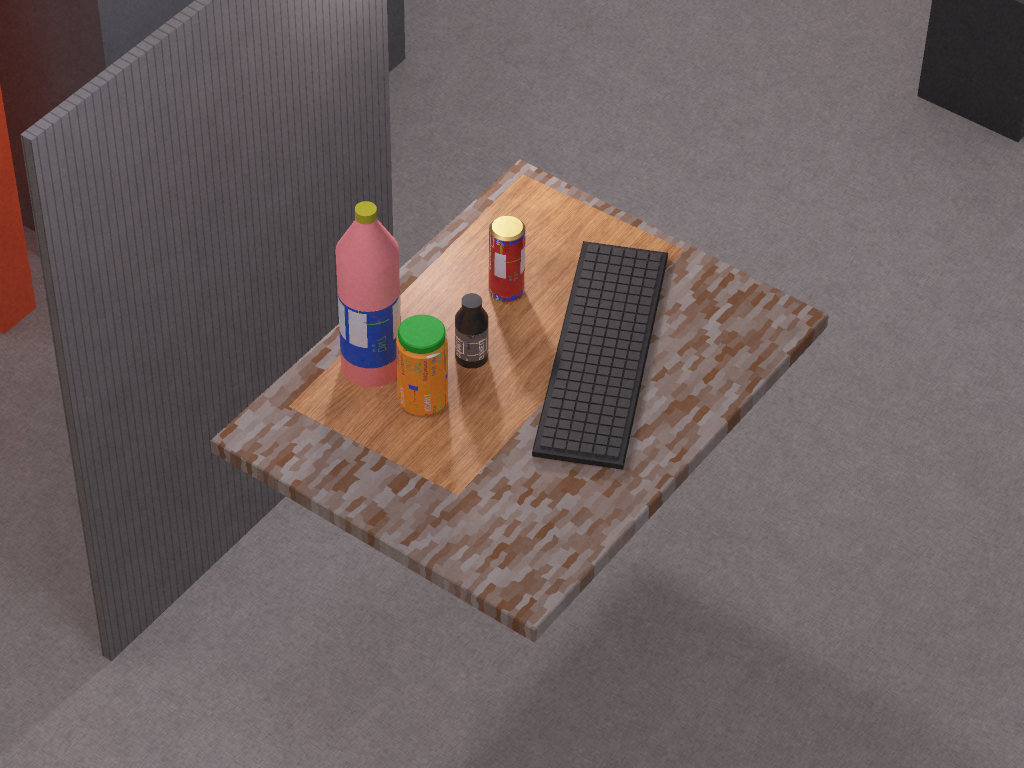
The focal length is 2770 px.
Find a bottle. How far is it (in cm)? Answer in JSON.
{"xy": [368, 299], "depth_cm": 384.6}
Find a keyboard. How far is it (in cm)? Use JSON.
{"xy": [601, 356], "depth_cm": 400.5}
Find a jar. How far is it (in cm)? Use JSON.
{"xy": [422, 365], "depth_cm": 385.7}
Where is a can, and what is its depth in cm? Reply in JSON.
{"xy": [506, 258], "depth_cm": 402.6}
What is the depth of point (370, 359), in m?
3.93
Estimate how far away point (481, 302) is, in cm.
393.4
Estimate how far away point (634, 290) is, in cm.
409.4
